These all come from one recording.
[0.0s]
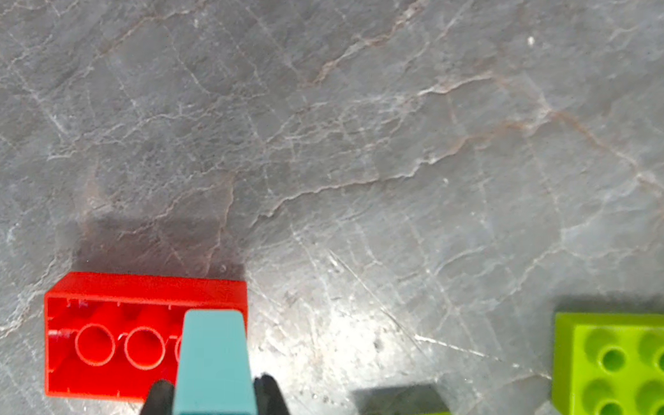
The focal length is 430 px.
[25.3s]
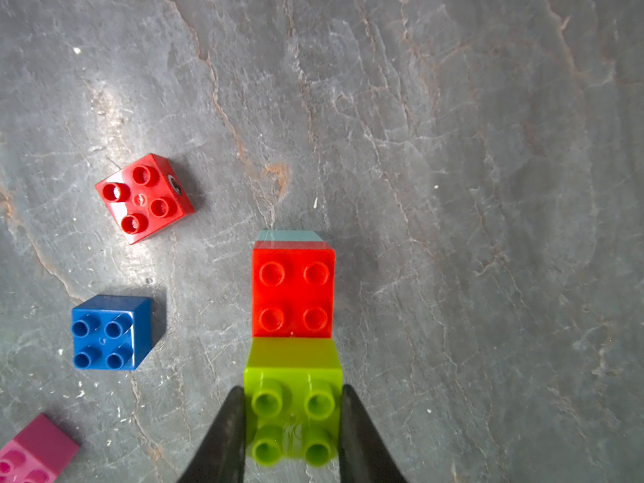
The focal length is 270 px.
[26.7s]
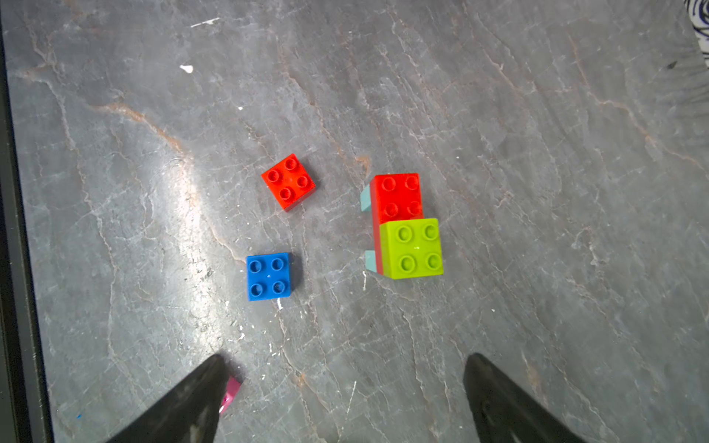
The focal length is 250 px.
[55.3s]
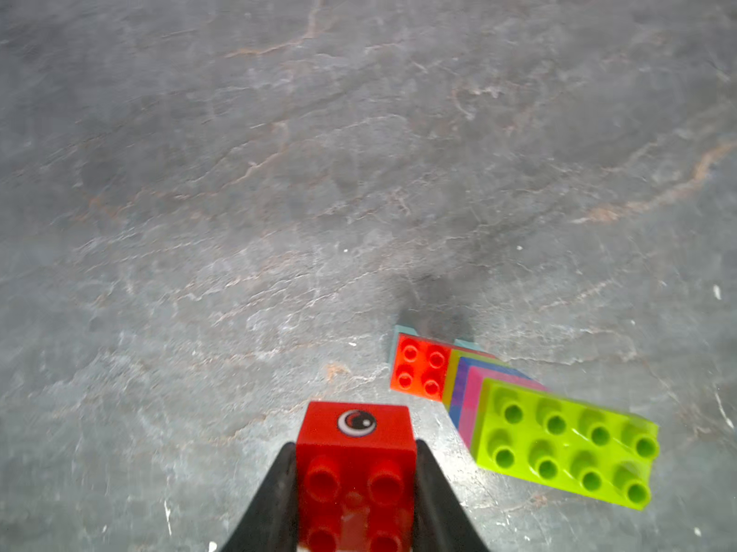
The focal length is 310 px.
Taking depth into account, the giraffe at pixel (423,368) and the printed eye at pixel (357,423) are eleven centimetres apart.
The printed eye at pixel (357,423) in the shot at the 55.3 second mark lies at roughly nine centimetres from the camera.
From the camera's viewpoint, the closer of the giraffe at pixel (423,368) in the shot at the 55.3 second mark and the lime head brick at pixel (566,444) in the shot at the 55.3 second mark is the lime head brick.
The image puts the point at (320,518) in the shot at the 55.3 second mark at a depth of eight centimetres.
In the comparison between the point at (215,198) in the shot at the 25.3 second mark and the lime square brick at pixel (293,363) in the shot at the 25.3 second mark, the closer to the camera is the lime square brick at pixel (293,363) in the shot at the 25.3 second mark.
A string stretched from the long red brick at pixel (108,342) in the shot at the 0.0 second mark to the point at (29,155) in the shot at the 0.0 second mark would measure seven centimetres.
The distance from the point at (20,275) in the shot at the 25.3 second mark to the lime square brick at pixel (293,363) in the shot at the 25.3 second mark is seventeen centimetres.
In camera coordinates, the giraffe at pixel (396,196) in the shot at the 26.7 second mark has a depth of seventeen centimetres.
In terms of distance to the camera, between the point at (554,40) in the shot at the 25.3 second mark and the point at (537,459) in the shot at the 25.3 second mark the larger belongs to the point at (537,459) in the shot at the 25.3 second mark.
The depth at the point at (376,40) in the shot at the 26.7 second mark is twenty-four centimetres.
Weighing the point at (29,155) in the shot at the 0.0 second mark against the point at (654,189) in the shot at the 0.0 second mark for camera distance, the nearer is the point at (29,155) in the shot at the 0.0 second mark.
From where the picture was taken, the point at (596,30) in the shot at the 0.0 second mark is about sixteen centimetres away.
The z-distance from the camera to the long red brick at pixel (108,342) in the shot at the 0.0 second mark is thirteen centimetres.
